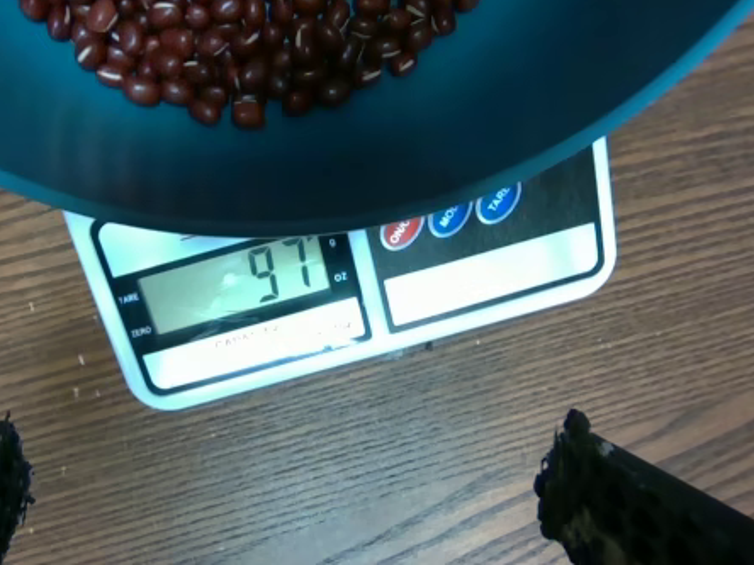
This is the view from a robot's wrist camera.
Question: If an object at the centre and the scale at [236, 313] were listed from right to left, would the scale at [236, 313] be listed after or before the centre object?
a) before
b) after
Answer: b

Question: Is the horizontal gap from the display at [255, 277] to the right edge bigger than half the image width?
a) yes
b) no
Answer: a

Question: After mirroring the image top-to-bottom, is the scale at [236, 313] on the left or right side?
a) left
b) right
Answer: a

